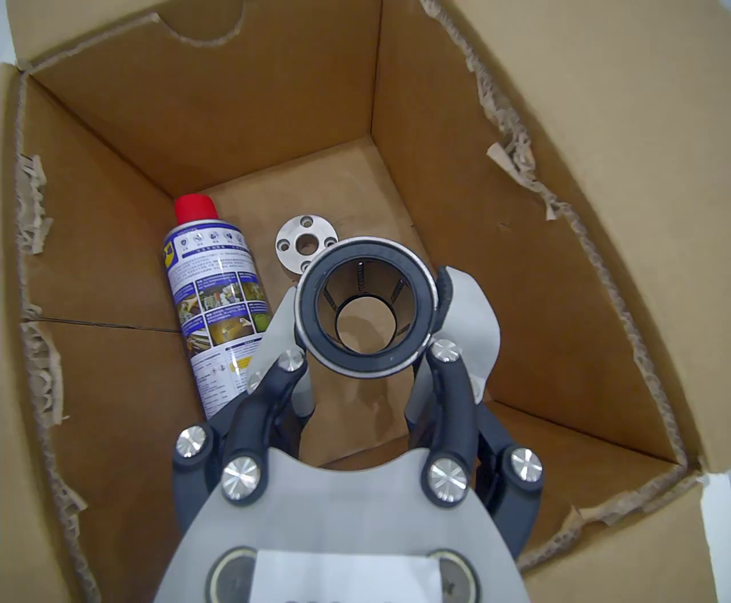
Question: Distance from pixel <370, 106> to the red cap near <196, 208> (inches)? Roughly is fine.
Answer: About 7 in

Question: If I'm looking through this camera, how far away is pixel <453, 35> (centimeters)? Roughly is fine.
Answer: About 13 cm

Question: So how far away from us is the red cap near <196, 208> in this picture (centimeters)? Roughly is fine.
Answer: About 21 cm

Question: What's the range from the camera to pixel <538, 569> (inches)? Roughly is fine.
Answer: About 3 in

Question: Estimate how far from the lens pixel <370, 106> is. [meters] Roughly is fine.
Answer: About 0.24 m

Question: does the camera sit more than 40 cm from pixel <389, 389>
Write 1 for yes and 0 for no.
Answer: 0

